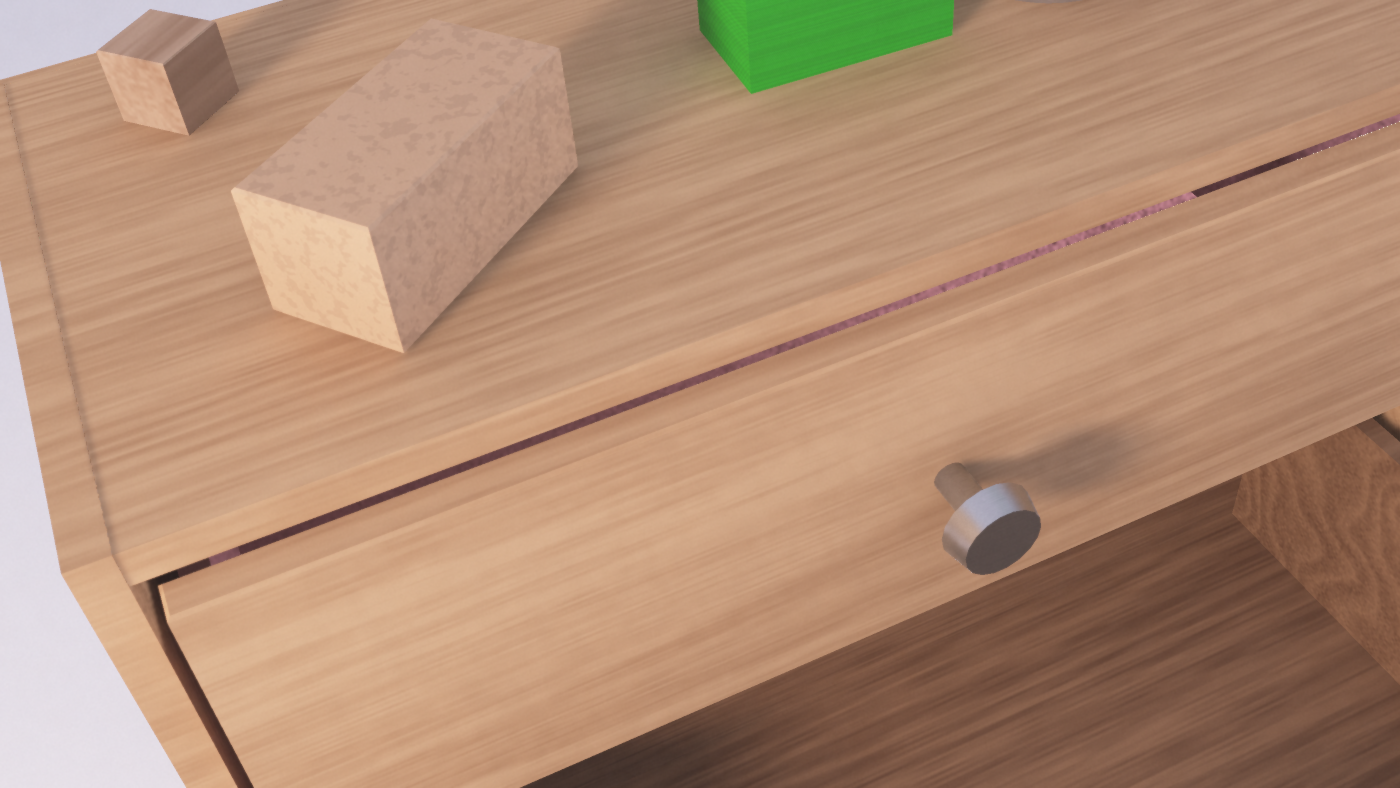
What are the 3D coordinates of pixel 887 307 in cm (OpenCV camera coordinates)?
(7.1, -3.3, 57.0)

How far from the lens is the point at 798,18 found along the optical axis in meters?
0.433

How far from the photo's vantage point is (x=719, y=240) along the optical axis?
0.397 metres

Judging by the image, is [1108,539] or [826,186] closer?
[826,186]

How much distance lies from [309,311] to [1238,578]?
0.423 m

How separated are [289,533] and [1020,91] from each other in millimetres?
278

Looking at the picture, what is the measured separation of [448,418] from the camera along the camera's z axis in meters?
0.356

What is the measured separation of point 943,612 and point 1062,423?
7.45 inches

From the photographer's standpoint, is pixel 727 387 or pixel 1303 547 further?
pixel 1303 547

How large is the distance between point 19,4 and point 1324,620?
123.8 cm

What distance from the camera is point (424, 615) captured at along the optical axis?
371 mm

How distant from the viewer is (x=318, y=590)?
350 millimetres

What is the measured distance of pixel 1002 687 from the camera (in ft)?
1.983

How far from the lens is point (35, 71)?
0.483 meters

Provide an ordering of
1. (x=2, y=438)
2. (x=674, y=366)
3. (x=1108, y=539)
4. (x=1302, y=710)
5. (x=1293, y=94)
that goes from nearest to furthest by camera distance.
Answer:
(x=674, y=366) → (x=1293, y=94) → (x=1302, y=710) → (x=1108, y=539) → (x=2, y=438)

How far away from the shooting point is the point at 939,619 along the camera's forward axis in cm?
61.1

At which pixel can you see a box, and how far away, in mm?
[410,182], 358 mm

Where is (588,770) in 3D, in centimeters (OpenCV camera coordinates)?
(-4.2, 14.2, 57.1)
